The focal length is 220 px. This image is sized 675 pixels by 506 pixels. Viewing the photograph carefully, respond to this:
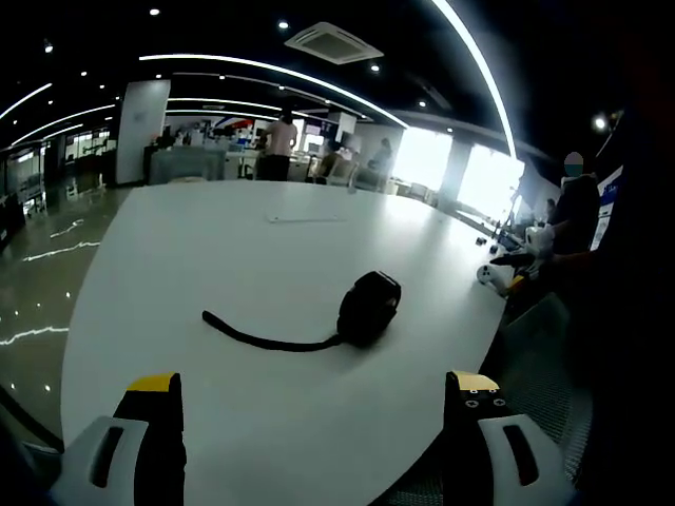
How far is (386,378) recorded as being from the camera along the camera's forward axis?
0.24m

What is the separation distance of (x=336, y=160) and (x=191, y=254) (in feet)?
10.19

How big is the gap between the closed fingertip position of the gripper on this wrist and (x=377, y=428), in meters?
0.13

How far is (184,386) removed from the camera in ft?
0.55

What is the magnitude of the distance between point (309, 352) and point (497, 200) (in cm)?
524.0

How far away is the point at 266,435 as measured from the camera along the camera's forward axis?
0.501 feet

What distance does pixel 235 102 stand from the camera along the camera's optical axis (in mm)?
4490

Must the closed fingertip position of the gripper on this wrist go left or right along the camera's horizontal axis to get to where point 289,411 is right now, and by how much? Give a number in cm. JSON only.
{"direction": "left", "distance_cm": 3.6}

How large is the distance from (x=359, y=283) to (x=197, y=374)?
0.21 m

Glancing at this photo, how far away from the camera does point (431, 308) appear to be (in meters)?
0.39

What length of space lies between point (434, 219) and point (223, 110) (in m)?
6.34

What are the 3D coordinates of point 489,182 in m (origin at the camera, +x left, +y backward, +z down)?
(-3.661, -3.635, -1.880)

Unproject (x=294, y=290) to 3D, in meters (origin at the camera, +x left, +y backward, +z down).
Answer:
(0.046, -0.352, 0.035)

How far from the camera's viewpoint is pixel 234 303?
0.29m

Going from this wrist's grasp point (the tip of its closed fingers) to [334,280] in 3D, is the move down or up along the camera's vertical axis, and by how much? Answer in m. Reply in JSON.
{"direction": "up", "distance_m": 0.036}

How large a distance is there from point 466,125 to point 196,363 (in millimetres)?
6116

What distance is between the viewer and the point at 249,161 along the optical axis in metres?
3.14

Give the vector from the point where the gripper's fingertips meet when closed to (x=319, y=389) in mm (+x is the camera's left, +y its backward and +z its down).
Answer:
(8, -95, 69)

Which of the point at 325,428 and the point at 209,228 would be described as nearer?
the point at 325,428

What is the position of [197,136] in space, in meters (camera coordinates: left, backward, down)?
(3.199, -4.293, -3.354)

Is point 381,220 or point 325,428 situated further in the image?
point 381,220

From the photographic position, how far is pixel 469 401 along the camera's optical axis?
6.8cm

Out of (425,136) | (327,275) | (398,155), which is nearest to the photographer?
(327,275)

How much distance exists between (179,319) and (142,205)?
58.0 cm

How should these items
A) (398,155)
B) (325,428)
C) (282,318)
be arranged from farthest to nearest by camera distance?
(398,155) → (282,318) → (325,428)

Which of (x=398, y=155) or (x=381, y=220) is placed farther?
(x=398, y=155)

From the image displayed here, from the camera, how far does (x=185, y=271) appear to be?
324 millimetres
